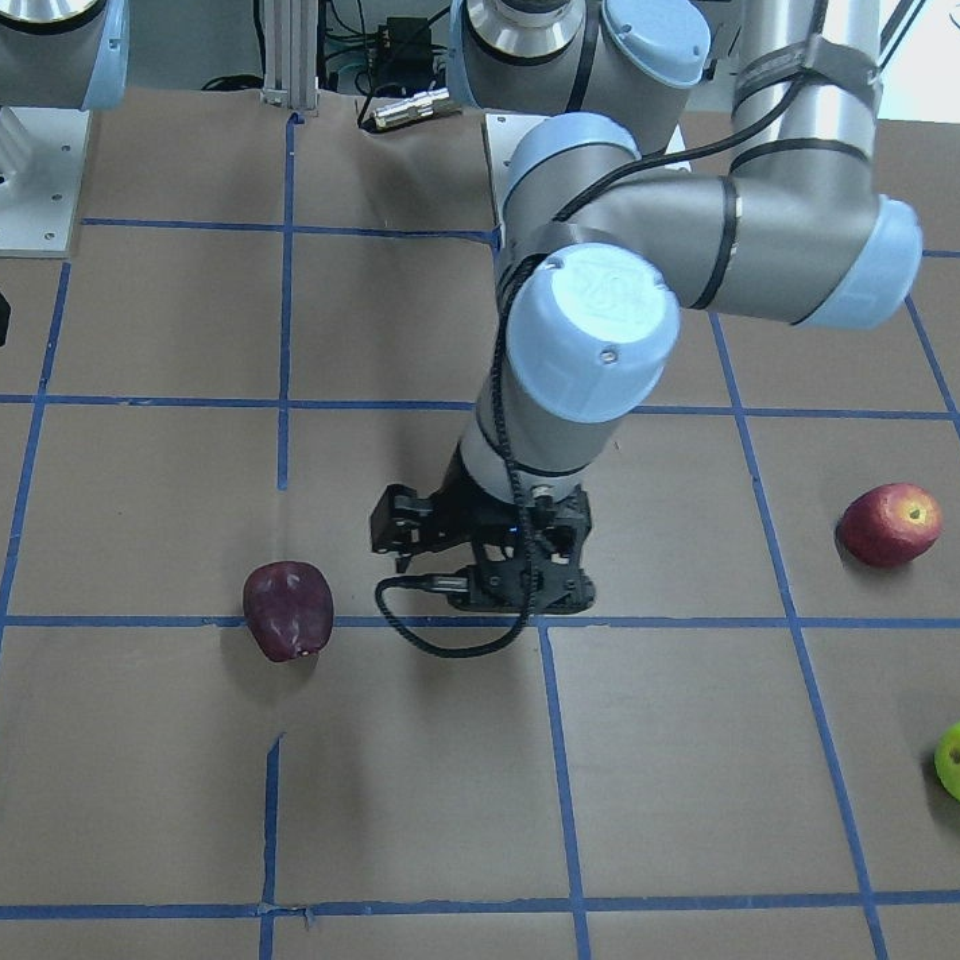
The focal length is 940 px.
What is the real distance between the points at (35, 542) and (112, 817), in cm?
26.6
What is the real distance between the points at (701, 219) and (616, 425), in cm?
12.4
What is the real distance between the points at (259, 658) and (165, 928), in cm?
22.5
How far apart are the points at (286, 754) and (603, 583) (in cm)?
33.9
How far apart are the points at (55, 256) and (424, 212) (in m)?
0.42
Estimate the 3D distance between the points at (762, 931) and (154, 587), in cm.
58.2
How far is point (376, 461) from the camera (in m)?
0.94
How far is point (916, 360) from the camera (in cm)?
104.1
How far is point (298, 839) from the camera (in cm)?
76.0
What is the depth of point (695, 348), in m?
1.03
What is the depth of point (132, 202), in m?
1.10
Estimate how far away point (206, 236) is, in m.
1.08
